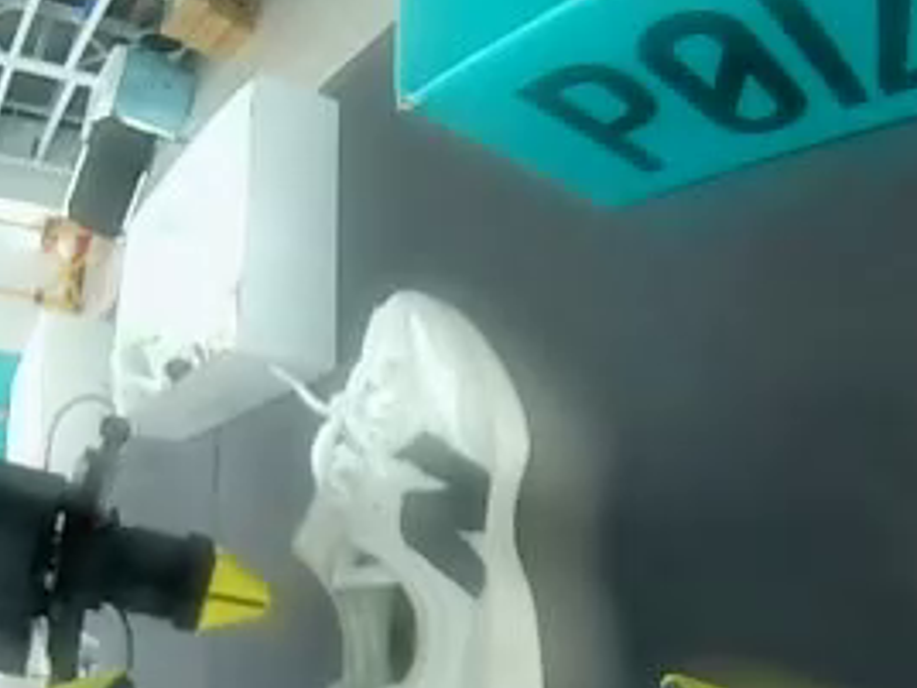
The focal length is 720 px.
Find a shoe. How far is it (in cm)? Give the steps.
Location: (408, 535)
Edge pixels: (307, 521), (516, 509)
Span in the image = √((516 − 307)² + (521 − 509)²) = 209 px
Actual span ≈ 12.6 cm
Distance = focal length × actual span ÷ span in the image = 720 × 12.6 ÷ 209 = 43.4 cm
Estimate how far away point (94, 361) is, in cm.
123.2
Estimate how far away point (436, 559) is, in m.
0.41
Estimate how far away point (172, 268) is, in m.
0.79
